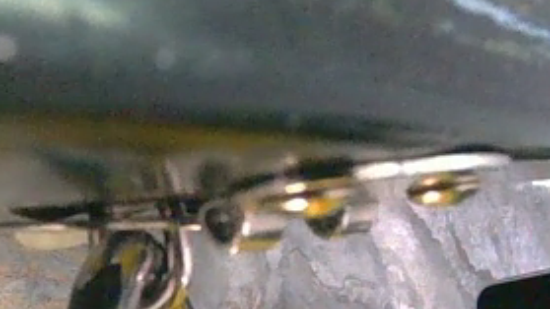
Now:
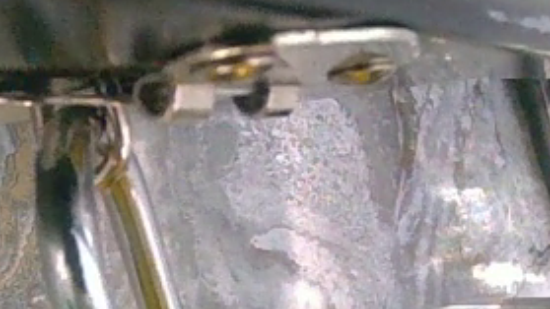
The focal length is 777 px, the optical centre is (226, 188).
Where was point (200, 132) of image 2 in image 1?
out of view
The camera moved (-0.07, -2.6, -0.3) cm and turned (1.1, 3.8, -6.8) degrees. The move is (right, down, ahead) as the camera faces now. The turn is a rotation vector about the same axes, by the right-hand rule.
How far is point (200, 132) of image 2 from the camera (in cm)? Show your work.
Same point in image 1: out of view, so can't triangulate
Estimated depth ≈ 16.7 cm
